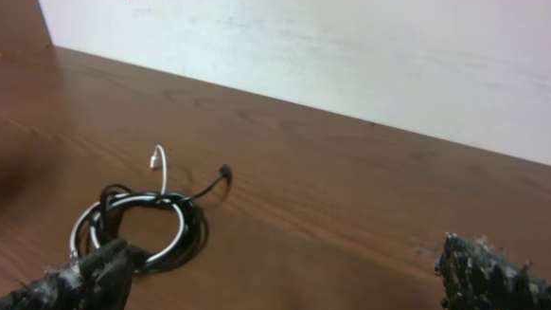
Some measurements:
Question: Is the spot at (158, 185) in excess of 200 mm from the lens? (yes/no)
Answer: Yes.

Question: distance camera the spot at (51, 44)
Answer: About 921 mm.

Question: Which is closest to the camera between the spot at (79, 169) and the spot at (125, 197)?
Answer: The spot at (125, 197).

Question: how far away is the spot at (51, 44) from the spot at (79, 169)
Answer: About 713 mm.

